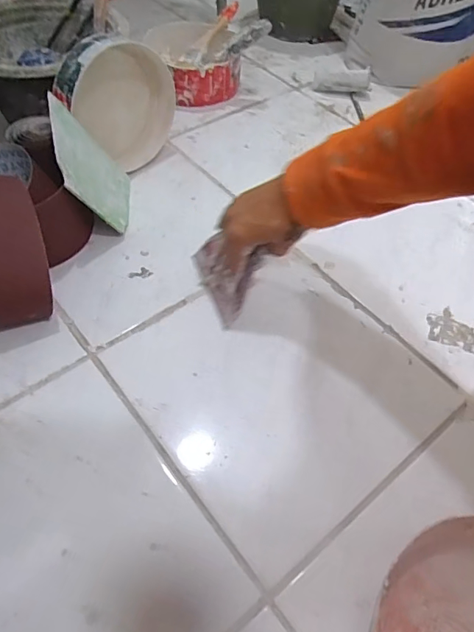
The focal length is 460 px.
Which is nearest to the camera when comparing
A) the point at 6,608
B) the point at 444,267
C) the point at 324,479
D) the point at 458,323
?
the point at 6,608

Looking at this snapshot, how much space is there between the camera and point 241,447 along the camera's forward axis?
47.0cm

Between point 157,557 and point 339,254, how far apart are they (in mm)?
423

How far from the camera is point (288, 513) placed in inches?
17.17

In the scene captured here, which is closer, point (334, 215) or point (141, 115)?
point (334, 215)

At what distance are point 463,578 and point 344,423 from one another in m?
0.166

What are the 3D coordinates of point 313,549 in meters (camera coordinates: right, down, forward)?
(0.068, 0.209, 0.418)

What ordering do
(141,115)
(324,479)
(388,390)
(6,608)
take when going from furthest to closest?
(141,115), (388,390), (324,479), (6,608)

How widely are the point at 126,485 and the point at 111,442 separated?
0.048m

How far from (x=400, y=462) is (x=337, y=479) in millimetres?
68

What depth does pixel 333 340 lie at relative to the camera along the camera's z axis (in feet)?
1.798

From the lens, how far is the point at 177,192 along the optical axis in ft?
2.278

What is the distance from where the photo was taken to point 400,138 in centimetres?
36.6

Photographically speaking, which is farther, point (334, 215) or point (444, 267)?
point (444, 267)

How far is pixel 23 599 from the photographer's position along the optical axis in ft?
1.237

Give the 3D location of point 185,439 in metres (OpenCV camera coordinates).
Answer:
(-0.052, 0.125, 0.469)

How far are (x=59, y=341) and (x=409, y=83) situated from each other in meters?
0.815

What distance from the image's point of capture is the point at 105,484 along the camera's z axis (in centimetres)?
44.4

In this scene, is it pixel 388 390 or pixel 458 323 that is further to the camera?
pixel 458 323

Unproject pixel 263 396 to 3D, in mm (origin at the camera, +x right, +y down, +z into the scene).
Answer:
(29, 87, 502)

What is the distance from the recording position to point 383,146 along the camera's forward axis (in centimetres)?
38.1

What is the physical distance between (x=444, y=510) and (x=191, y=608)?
0.806 feet

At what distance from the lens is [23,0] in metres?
0.737
